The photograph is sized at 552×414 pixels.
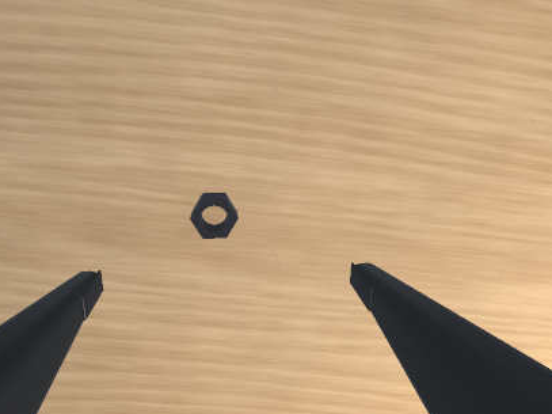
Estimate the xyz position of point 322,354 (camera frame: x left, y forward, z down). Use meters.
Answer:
(-0.049, 0.458, 0.164)

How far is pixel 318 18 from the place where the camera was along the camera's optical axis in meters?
0.362

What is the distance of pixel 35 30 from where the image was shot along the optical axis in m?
0.332

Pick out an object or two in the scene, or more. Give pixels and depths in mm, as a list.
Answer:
- nut (214, 228): 387 mm

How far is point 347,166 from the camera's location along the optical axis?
0.402 meters

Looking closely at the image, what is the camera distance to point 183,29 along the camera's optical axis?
0.348 meters

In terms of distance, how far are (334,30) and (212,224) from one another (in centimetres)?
20.2

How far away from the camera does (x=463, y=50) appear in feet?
1.270

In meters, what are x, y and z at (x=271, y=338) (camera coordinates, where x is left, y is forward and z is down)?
(0.006, 0.444, 0.143)

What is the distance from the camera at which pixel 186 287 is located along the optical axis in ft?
1.357

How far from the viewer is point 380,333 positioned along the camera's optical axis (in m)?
0.460

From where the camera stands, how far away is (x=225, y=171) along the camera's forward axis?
387 mm
